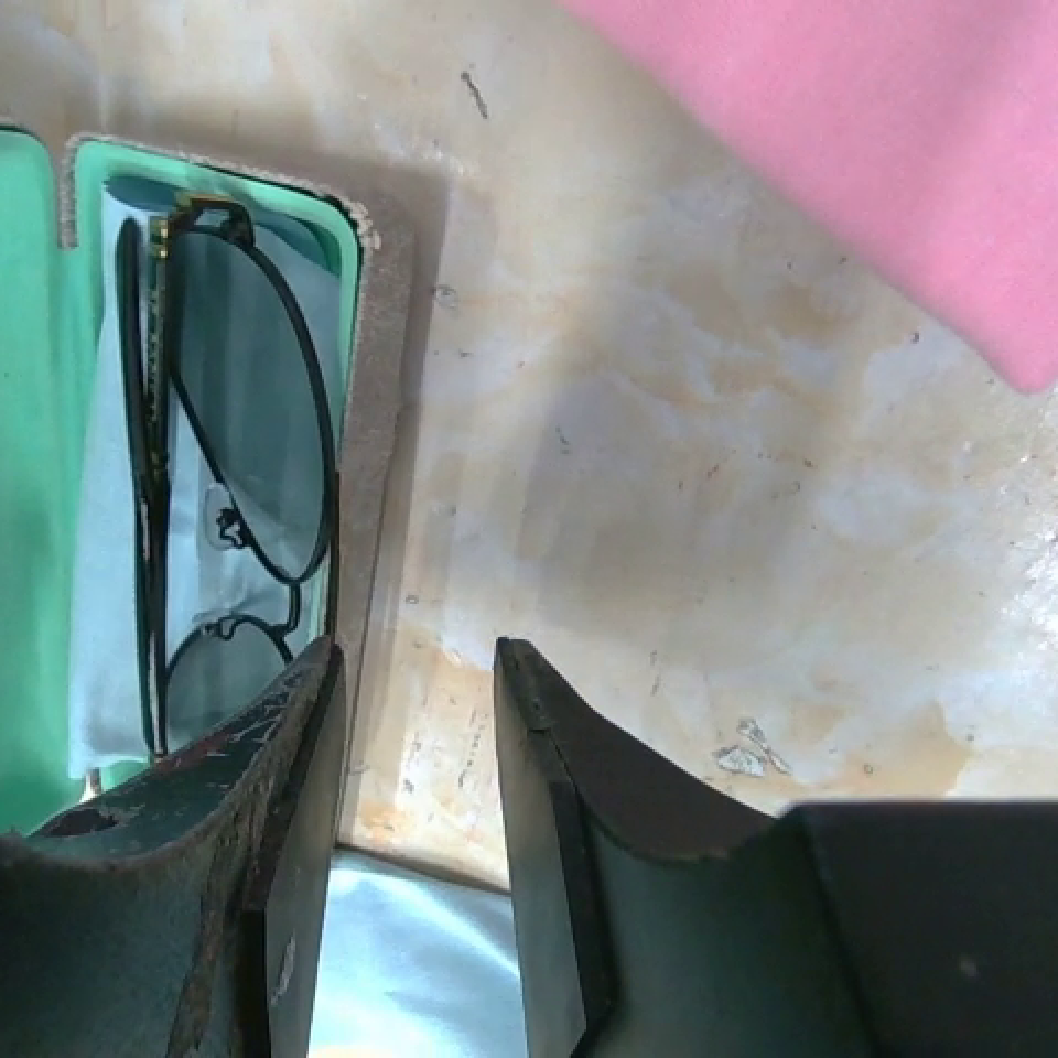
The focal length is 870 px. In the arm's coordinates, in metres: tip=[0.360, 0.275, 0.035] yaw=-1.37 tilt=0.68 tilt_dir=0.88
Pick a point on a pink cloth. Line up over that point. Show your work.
Pink cloth: at (966, 137)
Where the gripper would land: (473, 607)
Error right in the picture: about 0.066 m
Error up in the picture: about 0.079 m
Picture right, in the arm's axes = (cos(yaw), sin(yaw)) = (cos(-1.37), sin(-1.37)) = (0.199, -0.980)
Picture up, in the arm's axes = (-sin(yaw), cos(yaw)) = (0.980, 0.199)
Move = error right * picture right + error up * picture up = 0.066 * (0.199, -0.980) + 0.079 * (0.980, 0.199) = (0.091, -0.049) m
Goal = tip + move = (0.360, 0.275) + (0.091, -0.049) = (0.451, 0.226) m
Length of the move = sqrt(0.091^2 + (-0.049)^2) = 0.103 m
Already lined up (within 0.02 m)? 0.103 >= 0.02, so no
